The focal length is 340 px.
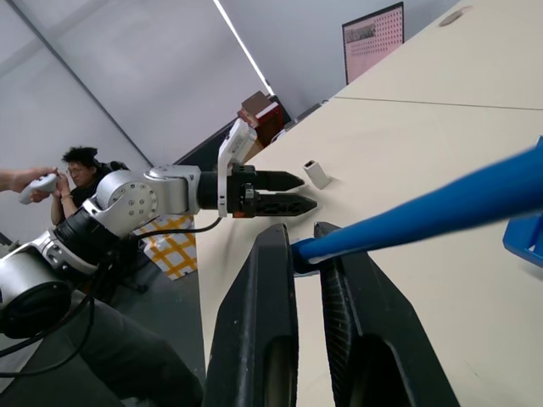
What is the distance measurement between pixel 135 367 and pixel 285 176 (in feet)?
2.325

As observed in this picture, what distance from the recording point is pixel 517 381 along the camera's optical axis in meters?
0.167

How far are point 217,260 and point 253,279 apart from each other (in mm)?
376

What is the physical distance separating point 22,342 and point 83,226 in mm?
127

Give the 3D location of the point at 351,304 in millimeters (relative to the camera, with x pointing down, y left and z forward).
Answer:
(18, -16, 64)

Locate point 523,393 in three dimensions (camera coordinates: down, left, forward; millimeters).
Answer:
(89, -124, 163)

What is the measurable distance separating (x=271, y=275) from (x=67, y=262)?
1.164 ft

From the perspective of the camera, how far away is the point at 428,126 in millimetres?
405

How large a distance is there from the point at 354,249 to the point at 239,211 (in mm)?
340

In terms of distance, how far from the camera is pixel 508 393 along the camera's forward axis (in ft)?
0.543

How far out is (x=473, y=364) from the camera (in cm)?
18.4

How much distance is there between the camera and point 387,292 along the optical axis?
6.7 cm

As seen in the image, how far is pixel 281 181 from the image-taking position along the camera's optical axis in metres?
0.437

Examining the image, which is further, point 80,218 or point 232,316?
point 80,218

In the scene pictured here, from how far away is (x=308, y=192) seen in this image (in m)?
0.445

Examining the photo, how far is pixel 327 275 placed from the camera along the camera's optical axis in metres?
0.080

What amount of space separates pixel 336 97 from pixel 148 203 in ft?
1.649

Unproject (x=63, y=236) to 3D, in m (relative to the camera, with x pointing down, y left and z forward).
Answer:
(0.030, 0.216, 0.351)

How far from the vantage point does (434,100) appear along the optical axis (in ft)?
1.472

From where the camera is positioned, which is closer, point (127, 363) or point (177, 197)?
point (177, 197)

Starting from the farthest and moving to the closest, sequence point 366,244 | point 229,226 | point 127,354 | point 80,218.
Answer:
point 127,354 → point 229,226 → point 80,218 → point 366,244

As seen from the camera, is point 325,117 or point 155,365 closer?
point 325,117

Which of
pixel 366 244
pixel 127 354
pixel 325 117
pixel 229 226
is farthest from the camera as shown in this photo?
pixel 127 354
